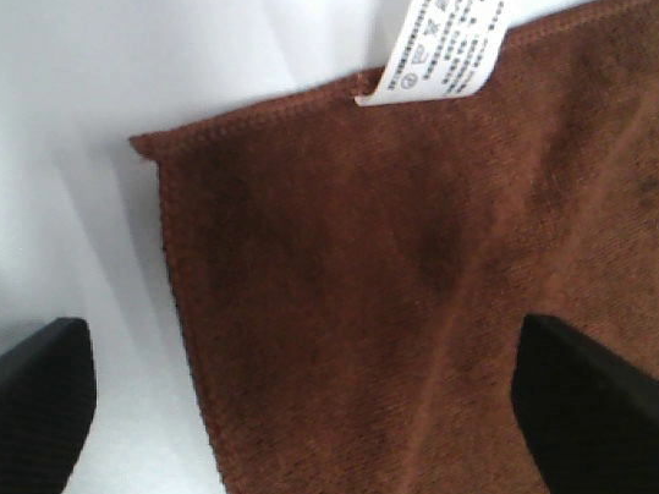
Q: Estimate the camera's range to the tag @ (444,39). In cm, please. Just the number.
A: 12.7
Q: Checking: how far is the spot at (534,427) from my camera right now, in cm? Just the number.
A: 11.7
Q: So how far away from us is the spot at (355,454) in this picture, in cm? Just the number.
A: 14.9
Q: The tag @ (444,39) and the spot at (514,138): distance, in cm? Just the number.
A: 3.8
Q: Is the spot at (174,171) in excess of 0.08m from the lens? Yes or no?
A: Yes.
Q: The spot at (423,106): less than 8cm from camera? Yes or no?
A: No.
